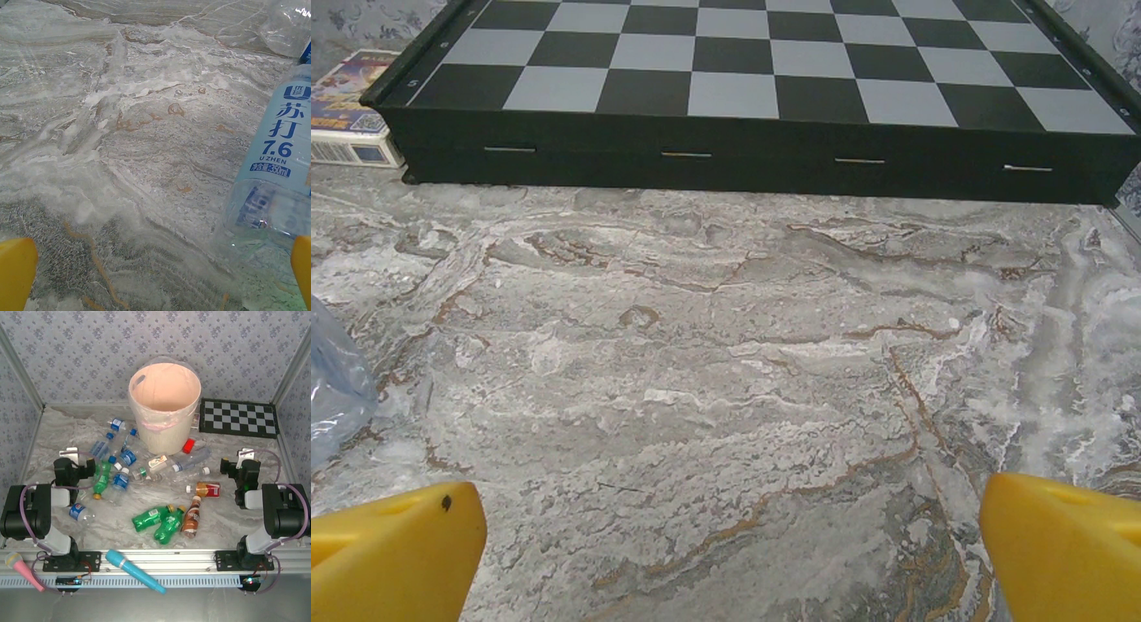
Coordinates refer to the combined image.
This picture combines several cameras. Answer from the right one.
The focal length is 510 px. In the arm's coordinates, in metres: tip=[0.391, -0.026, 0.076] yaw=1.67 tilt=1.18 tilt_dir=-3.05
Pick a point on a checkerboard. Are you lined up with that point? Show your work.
Checkerboard: at (752, 78)
Spot straight below the gripper: (727, 587)
Gap right in the image ≈ 0.013 m
Gap up in the image ≈ 0.209 m
Image right, in the arm's axes = (cos(yaw), sin(yaw)) = (cos(1.67), sin(1.67)) = (-0.099, 0.995)
Image up, in the arm's axes = (-sin(yaw), cos(yaw)) = (-0.995, -0.099)
Move = gap right · image right + gap up · image up = 0.013 · (-0.099, 0.995) + 0.209 · (-0.995, -0.099) = (-0.209, -0.008) m
Goal = tip + move = (0.391, -0.026) + (-0.209, -0.008) = (0.182, -0.034) m
Distance to move = √((-0.209)² + (-0.008)²) = 0.209 m
Lined up (within 0.02 m)? 0.209 ≥ 0.02, so no
